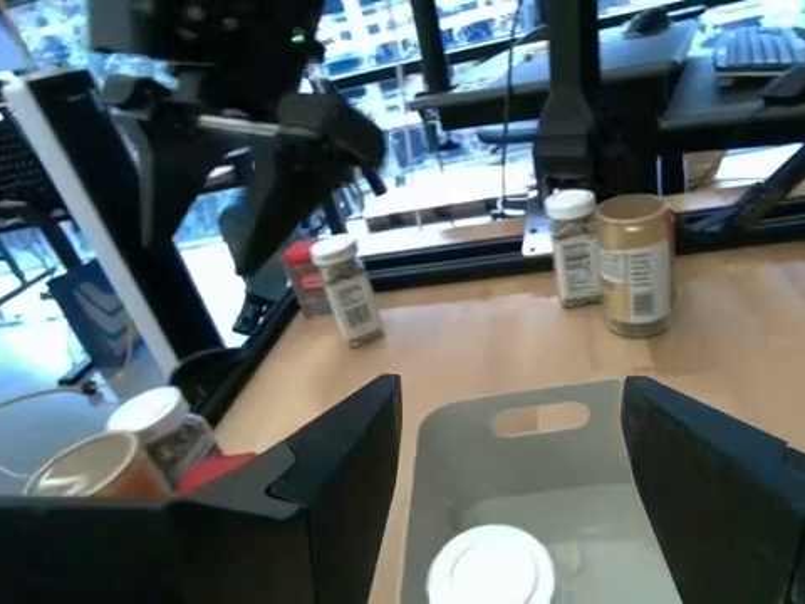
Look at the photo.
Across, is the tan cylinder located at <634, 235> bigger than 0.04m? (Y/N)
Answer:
Y
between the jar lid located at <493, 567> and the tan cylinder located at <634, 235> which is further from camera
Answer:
tan cylinder
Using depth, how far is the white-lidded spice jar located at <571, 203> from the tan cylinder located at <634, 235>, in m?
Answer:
0.083
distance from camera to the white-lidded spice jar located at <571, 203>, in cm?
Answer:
48.8
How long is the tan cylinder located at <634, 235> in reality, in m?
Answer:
0.120
